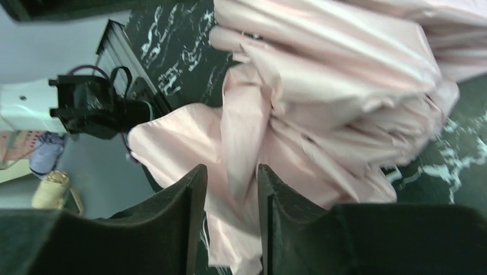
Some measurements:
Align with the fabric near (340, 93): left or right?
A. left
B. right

B.

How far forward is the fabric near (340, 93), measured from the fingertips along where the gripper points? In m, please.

0.012 m

